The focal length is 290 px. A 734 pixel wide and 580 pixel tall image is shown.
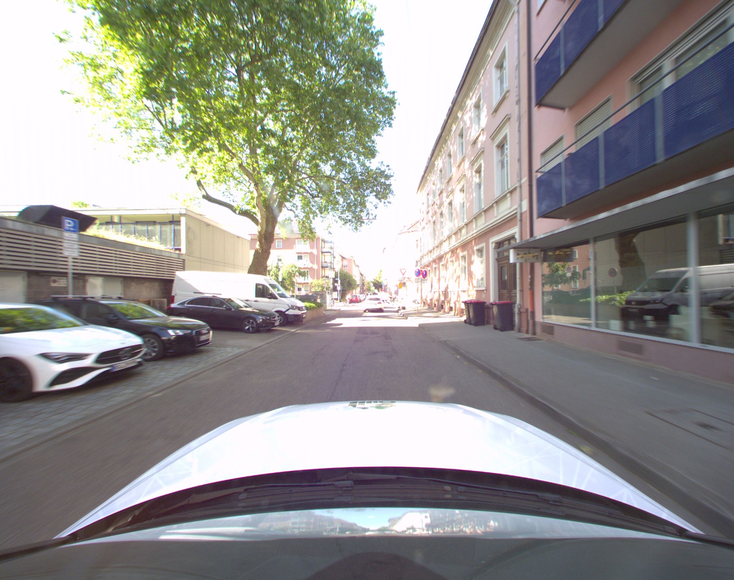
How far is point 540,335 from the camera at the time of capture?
8594 mm

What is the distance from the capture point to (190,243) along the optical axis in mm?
19713

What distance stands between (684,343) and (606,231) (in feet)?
8.45

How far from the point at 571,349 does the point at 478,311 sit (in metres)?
5.62

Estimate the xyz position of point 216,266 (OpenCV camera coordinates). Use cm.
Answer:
(-1192, -186, 2298)

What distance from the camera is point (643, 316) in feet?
19.7

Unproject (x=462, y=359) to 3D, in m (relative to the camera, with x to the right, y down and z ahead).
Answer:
(2.31, 1.65, 6.87)

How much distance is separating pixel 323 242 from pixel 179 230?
126 feet

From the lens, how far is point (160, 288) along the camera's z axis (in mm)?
18160

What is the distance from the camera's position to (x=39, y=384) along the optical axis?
4273 mm

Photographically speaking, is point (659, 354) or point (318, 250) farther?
point (318, 250)

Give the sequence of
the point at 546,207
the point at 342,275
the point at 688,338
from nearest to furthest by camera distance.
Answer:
the point at 688,338
the point at 546,207
the point at 342,275

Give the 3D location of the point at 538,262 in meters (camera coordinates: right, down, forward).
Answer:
(5.23, -0.83, 8.76)

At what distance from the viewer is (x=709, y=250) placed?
21.0ft

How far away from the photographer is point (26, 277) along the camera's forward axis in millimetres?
11229

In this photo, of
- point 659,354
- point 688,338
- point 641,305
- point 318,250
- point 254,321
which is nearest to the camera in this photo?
point 688,338

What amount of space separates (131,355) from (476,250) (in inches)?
532

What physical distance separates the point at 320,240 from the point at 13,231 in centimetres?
4431

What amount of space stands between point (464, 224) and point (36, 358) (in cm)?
1585

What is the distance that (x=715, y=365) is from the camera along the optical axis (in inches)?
167

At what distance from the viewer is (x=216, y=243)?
2308 centimetres

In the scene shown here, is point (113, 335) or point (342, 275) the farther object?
point (342, 275)

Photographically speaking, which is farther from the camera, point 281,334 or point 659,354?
point 281,334
